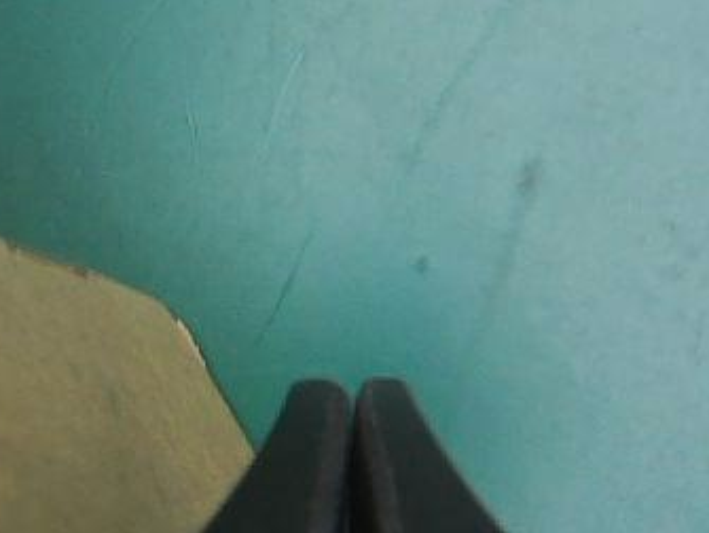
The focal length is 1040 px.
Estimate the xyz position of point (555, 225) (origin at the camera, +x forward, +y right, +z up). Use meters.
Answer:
(0.282, 0.054, 0.011)

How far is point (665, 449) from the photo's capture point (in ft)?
0.913

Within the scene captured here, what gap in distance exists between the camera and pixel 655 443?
0.279m

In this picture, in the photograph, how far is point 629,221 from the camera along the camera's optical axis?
0.924ft

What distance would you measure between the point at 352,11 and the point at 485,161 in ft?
0.184

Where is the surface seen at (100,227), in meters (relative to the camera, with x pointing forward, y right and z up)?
(0.285, -0.070, 0.011)

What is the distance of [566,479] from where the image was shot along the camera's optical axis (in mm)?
279

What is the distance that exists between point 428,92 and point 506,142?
2.6 centimetres

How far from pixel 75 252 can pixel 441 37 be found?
11.7cm

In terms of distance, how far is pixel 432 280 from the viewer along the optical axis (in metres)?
0.282

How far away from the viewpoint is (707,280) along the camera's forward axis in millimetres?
280

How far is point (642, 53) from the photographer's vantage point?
0.284 m

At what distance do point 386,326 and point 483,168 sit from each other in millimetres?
50

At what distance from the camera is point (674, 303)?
280 mm

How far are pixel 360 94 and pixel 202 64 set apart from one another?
4.5cm

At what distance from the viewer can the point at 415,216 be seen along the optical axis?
28.3 centimetres

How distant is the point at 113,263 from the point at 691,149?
0.522ft

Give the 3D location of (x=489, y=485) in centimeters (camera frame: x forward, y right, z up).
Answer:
(27.9, 3.5, -5.7)
